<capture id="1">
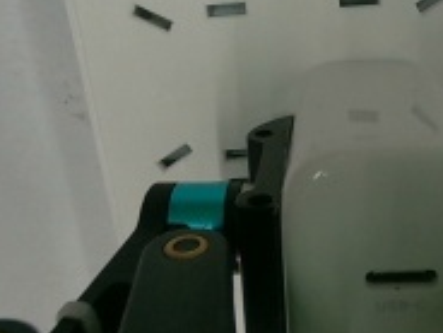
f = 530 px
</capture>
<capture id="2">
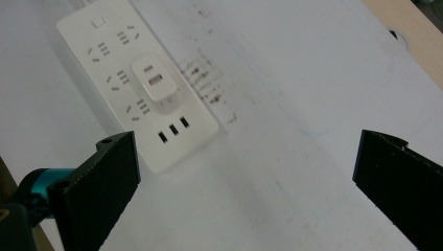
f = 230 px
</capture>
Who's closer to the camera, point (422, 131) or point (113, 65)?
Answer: point (113, 65)
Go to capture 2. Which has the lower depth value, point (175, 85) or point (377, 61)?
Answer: point (175, 85)
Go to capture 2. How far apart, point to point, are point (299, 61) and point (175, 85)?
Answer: around 0.17 metres
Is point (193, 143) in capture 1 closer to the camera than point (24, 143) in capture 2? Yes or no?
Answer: yes
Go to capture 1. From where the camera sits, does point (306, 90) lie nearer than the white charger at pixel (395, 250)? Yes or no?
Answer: no
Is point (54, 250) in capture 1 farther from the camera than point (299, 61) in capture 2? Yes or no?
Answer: no
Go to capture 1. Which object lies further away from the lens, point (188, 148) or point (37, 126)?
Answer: point (37, 126)
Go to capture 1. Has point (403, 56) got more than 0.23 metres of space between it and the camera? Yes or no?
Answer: no
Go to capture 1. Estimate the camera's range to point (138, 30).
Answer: around 0.10 metres
